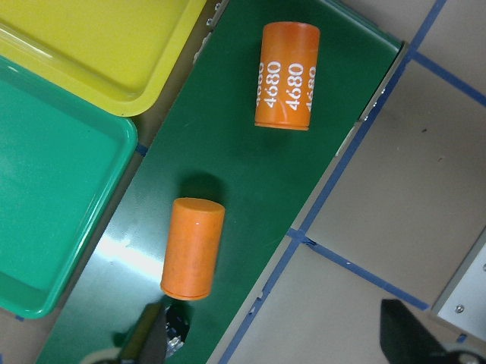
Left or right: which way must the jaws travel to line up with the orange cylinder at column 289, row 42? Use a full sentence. Compared with the jaws, the orange cylinder at column 289, row 42 is off to the right.
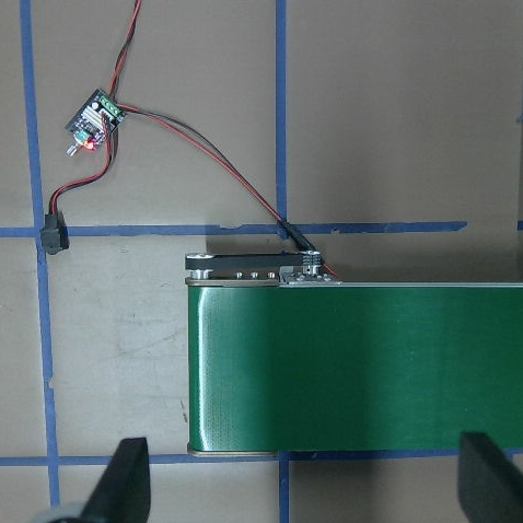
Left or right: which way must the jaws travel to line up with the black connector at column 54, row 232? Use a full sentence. Compared with the jaws, the black connector at column 54, row 232 is off to the left.
